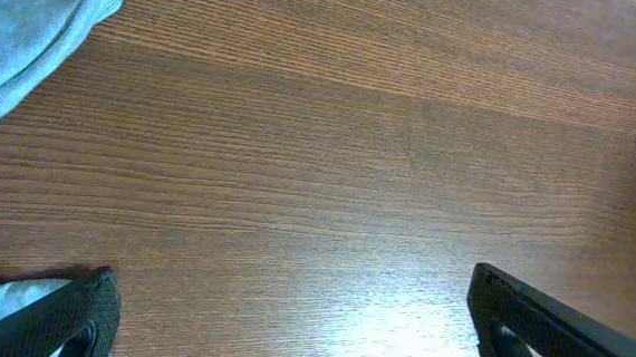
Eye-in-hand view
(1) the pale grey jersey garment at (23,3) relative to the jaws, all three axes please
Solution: 12.9 cm left / 6.2 cm up / 11.4 cm forward.
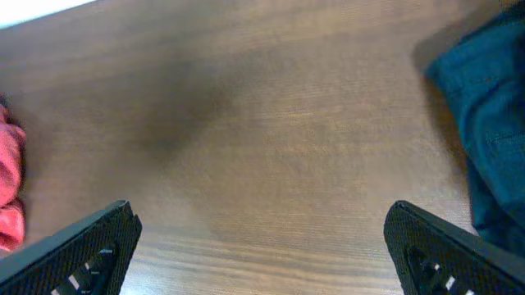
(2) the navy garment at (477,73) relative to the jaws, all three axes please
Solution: 18.3 cm right / 3.5 cm up / 15.9 cm forward.
